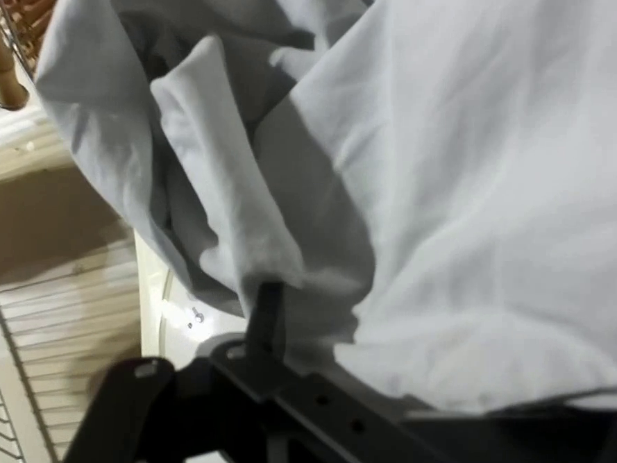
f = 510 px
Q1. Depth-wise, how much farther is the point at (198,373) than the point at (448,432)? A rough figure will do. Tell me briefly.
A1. Estimated 3 centimetres.

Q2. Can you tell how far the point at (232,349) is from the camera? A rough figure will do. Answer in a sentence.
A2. I'd say 12 centimetres.

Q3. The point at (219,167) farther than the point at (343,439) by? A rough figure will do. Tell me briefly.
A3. About 6 centimetres further away.

